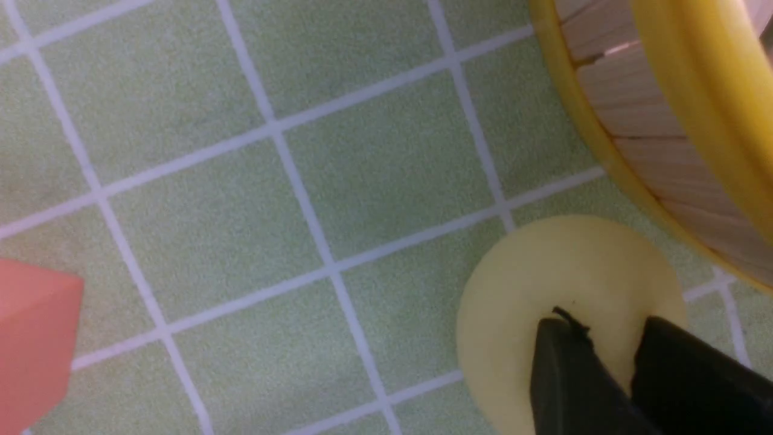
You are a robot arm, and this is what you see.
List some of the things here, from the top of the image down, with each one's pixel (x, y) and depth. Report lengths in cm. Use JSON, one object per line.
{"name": "yellow wooden basket", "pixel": [673, 98], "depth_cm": 8.5}
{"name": "beige round disc", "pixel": [605, 273], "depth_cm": 11.3}

